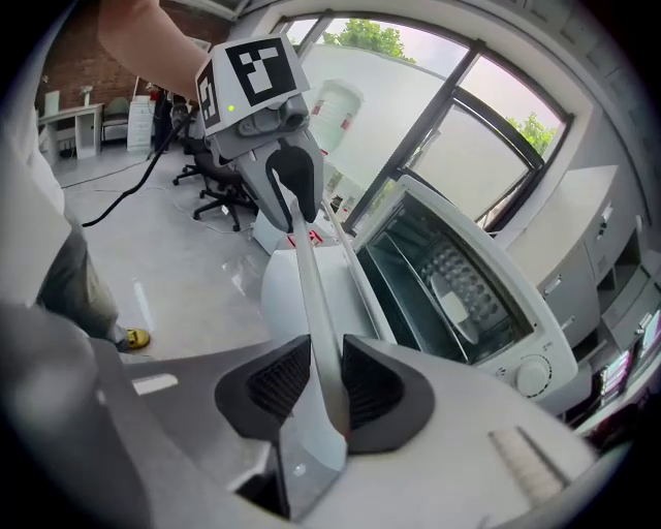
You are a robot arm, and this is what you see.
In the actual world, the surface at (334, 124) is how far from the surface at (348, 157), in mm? 537 mm
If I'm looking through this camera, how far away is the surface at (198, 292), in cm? 74.8 cm
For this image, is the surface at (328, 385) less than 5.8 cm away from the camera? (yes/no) no
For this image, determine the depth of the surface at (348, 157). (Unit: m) 1.220 m
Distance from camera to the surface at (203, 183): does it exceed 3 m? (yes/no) no
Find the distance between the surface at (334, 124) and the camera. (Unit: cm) 72.1 cm
